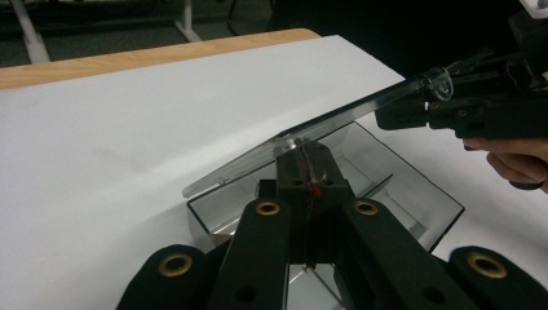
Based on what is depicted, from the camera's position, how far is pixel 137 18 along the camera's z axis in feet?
5.794

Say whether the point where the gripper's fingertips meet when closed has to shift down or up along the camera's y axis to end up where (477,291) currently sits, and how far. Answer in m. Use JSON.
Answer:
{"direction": "down", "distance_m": 0.018}

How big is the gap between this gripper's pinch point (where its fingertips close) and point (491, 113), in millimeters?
157

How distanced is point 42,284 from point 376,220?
0.209 m

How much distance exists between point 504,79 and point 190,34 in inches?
67.29

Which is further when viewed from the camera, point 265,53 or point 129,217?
point 265,53

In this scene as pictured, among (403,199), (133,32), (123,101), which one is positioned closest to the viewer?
(403,199)

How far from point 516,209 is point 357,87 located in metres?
0.245

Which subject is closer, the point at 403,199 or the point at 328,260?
the point at 328,260

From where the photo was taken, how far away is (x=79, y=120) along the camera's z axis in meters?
0.268

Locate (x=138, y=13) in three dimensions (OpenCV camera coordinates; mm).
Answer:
(-879, -923, 1812)

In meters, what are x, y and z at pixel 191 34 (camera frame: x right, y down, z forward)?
(-0.482, -0.711, 1.640)

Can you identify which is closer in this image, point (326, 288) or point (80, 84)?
point (326, 288)

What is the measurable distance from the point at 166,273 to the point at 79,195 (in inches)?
8.18

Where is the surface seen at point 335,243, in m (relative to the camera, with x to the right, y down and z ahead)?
(0.017, 0.025, 0.079)

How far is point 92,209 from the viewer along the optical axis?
211 mm

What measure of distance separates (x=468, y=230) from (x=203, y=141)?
0.276m

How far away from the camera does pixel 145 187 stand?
23.3 cm

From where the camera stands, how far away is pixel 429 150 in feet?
1.146

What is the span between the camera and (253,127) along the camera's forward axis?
1.025 feet

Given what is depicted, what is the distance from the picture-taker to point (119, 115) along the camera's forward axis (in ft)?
0.929

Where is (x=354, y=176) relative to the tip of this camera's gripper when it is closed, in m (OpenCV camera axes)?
(0.073, 0.014, 0.175)

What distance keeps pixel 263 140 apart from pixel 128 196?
0.140m

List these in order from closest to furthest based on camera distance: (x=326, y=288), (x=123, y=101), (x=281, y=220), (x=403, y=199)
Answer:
(x=281, y=220)
(x=326, y=288)
(x=403, y=199)
(x=123, y=101)

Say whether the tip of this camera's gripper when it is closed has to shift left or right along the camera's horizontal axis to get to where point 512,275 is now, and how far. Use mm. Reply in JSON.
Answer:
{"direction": "right", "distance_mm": 36}

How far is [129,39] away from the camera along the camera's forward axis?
1580mm

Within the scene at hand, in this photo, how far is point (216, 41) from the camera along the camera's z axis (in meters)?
0.471
